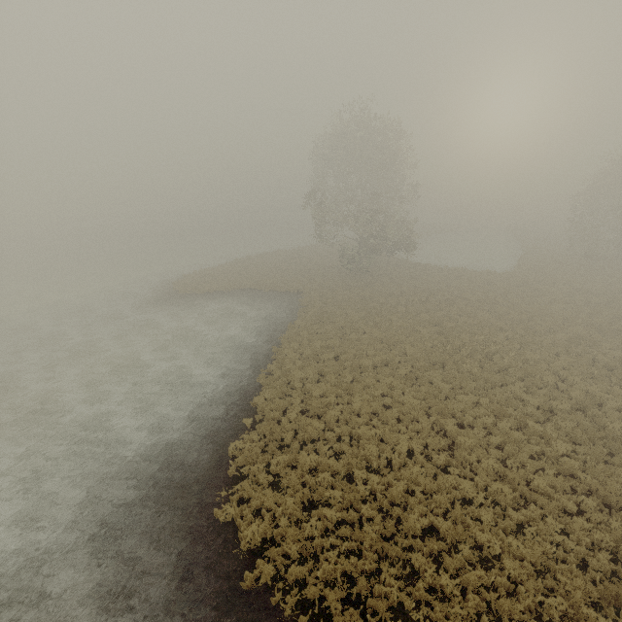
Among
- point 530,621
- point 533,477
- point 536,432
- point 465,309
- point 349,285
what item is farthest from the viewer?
point 349,285

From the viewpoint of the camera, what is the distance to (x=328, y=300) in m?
29.3

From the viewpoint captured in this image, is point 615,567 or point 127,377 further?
point 127,377

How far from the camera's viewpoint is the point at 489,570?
898 cm

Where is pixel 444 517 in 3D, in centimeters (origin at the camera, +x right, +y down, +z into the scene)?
(449, 694, 1045)

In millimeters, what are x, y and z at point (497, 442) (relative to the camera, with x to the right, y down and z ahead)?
(7658, 5419, 12797)

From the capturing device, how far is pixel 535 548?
353 inches

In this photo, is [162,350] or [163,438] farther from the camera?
[162,350]

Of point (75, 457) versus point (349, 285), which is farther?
point (349, 285)

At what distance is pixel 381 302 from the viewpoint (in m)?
28.2

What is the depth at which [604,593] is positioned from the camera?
809cm

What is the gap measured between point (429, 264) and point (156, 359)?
33849 millimetres

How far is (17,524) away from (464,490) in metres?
16.0

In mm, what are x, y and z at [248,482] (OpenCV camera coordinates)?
(-2394, 6550, 11875)

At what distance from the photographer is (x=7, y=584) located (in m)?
9.34

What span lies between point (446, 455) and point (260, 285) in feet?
87.8

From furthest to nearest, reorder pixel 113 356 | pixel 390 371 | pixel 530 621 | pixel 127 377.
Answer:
pixel 113 356 → pixel 127 377 → pixel 390 371 → pixel 530 621

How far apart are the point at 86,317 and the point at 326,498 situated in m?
29.7
